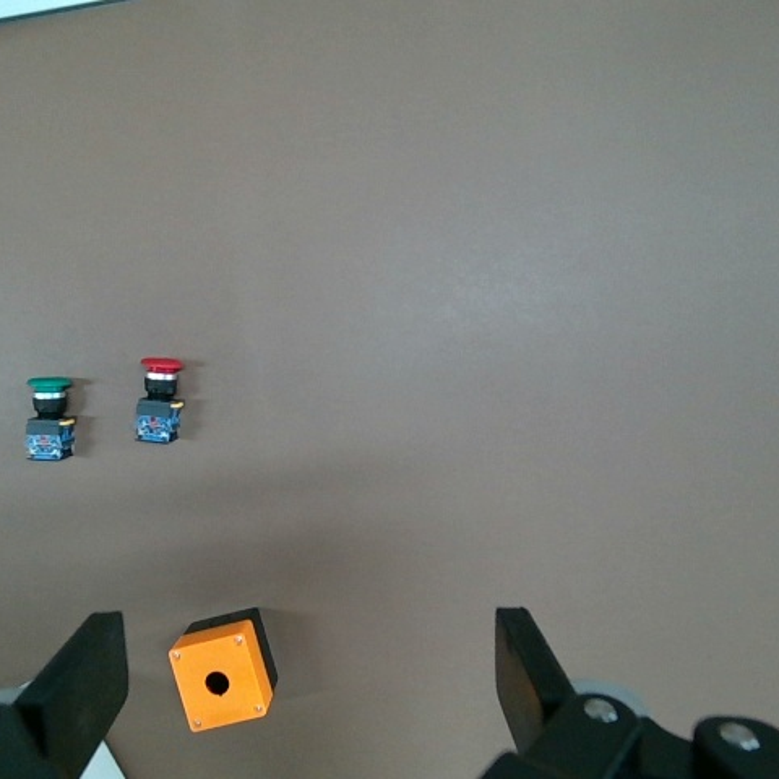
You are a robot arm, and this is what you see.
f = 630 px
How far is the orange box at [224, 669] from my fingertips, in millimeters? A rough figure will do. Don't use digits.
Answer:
four hundred forty-six millimetres
